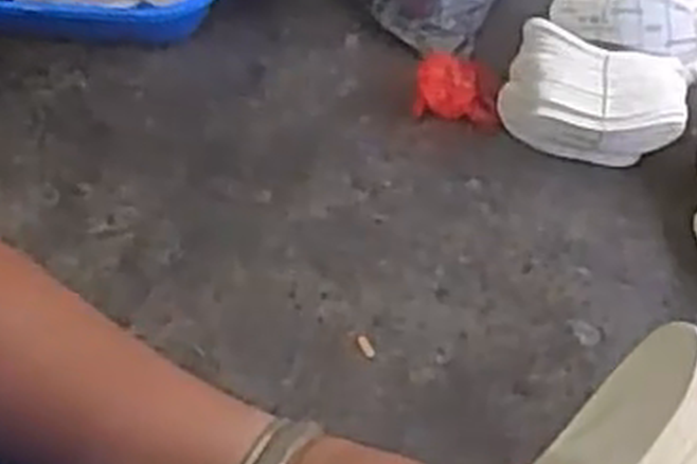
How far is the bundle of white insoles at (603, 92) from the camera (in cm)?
169.8
